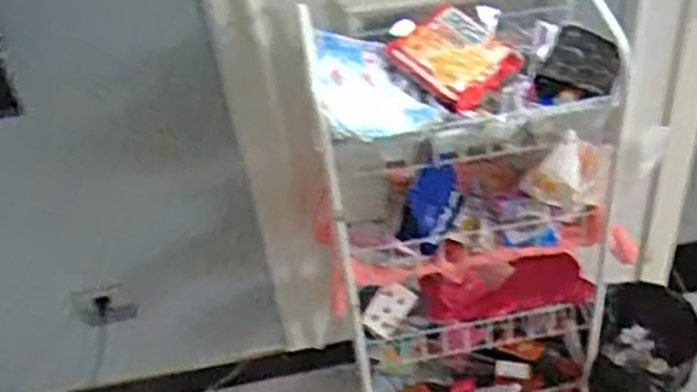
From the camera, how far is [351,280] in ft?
4.54

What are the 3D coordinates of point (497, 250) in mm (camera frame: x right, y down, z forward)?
(239, 88, 1390)

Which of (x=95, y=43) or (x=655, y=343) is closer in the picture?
(x=95, y=43)

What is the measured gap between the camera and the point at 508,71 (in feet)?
4.05

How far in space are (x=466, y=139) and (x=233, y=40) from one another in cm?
43.3

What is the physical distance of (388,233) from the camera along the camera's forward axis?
4.527ft

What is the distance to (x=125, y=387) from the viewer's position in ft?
6.29

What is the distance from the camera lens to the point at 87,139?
152.9 centimetres

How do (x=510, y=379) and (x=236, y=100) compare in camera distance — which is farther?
(x=510, y=379)

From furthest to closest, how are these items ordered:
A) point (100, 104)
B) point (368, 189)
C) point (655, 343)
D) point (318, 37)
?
point (655, 343)
point (100, 104)
point (368, 189)
point (318, 37)

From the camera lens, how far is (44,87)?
1.45 m

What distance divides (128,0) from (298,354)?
86.6 cm

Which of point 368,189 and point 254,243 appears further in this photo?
point 254,243

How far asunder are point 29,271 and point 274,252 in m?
0.43

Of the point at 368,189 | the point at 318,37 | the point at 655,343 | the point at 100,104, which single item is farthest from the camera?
the point at 655,343

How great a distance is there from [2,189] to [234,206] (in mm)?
380

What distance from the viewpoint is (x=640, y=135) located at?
1331 millimetres

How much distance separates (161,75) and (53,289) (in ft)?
1.66

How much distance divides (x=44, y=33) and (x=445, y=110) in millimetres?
632

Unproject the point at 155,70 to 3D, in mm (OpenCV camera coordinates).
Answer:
(-303, -200, 1450)

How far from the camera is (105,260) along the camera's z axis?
66.60 inches

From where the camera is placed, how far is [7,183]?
1.54 meters

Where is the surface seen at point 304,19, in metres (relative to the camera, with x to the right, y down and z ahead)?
(-0.060, -0.248, 1.250)
